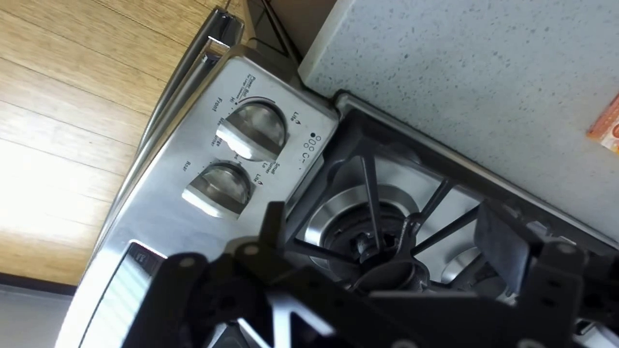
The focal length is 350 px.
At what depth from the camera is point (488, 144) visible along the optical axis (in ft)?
1.30

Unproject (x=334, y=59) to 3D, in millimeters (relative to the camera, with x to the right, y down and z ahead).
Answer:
(19, -100, 304)

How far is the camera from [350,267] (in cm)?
40.2

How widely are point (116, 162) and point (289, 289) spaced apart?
1443mm

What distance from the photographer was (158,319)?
0.09 m

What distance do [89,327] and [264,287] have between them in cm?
46.0

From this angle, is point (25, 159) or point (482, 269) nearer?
point (482, 269)

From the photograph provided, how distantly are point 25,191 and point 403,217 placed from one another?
58.36 inches

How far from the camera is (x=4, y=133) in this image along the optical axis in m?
1.19

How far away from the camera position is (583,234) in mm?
482

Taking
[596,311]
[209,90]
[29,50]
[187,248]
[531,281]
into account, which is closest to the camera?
[531,281]

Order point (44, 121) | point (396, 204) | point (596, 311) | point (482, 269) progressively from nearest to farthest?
point (596, 311), point (396, 204), point (482, 269), point (44, 121)

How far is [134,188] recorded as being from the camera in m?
0.36

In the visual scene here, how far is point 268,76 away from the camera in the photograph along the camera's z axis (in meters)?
0.29

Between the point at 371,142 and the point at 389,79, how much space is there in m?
0.07

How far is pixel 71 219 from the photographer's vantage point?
143.5 cm

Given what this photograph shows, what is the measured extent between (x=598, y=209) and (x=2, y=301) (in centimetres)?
200.3

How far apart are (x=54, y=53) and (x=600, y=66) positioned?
1320 mm

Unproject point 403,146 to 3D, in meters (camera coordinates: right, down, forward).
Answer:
(0.084, -0.027, 0.330)

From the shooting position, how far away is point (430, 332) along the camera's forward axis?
0.08 meters

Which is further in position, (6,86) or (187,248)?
(6,86)

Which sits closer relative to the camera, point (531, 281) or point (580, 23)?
point (531, 281)

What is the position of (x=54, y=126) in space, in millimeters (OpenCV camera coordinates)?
(-875, -168, 1207)
